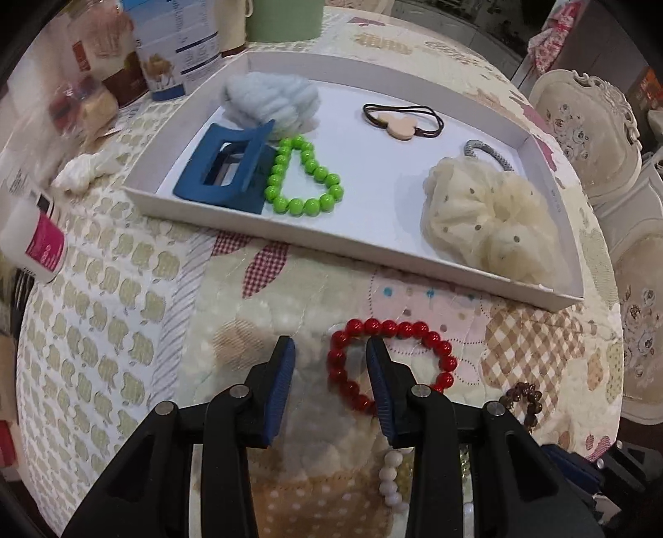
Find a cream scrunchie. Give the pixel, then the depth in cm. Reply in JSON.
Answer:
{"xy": [492, 211], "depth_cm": 13.6}

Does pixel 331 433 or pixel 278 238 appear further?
pixel 278 238

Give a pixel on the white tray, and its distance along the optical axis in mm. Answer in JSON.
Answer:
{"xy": [315, 242], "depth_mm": 130}

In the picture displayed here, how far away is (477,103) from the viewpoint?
0.635ft

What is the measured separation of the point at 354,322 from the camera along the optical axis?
0.421 ft

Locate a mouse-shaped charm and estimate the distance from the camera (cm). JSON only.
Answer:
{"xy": [400, 121], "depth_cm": 18.7}

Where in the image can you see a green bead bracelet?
(303,177)

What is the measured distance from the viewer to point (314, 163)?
0.512 ft

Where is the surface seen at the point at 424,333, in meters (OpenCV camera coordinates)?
(0.050, 0.030, 0.131)

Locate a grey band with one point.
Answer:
(482, 154)

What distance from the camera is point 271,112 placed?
14.4 centimetres

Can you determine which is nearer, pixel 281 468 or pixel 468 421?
pixel 468 421

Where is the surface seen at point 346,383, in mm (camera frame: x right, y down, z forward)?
(7, 52, 119)

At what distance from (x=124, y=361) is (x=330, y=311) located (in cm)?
13.1

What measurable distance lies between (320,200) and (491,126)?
236 mm

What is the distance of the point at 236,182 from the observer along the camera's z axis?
0.401 feet

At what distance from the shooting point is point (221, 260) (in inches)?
5.44

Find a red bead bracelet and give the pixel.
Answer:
(431, 336)

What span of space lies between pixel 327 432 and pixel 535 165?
0.315 m

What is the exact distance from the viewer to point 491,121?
205 millimetres

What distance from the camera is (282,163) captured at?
0.512 ft

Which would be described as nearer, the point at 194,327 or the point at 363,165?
the point at 194,327

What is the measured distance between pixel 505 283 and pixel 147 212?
0.746ft
